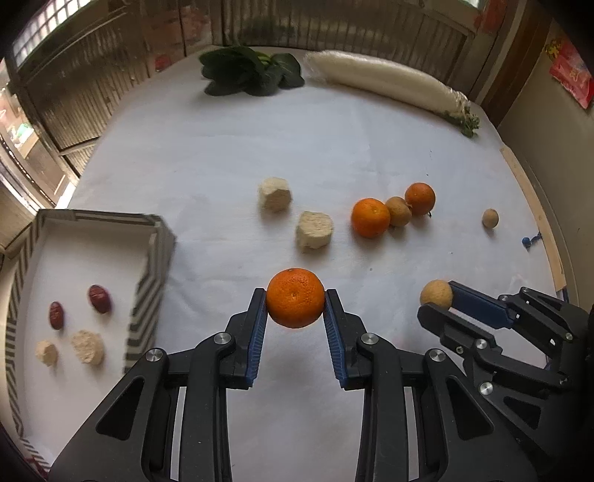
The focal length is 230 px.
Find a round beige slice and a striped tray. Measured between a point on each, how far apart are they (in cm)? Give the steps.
Round beige slice: at (314, 230), depth ≈ 17.2 cm
Striped tray: at (145, 228), depth ≈ 16.1 cm
Difference in the image plane ≈ 13.9 cm
Depth difference = 17.2 - 16.1 = 1.1 cm
Straight-line distance = sqrt(difference in the image plane^2 + depth difference^2) = sqrt(13.9^2 + 1.1^2) = 13.9 cm
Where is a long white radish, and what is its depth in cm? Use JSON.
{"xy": [384, 77], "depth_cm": 27.8}
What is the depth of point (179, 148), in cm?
23.0
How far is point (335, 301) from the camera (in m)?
0.105
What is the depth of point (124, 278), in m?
0.156
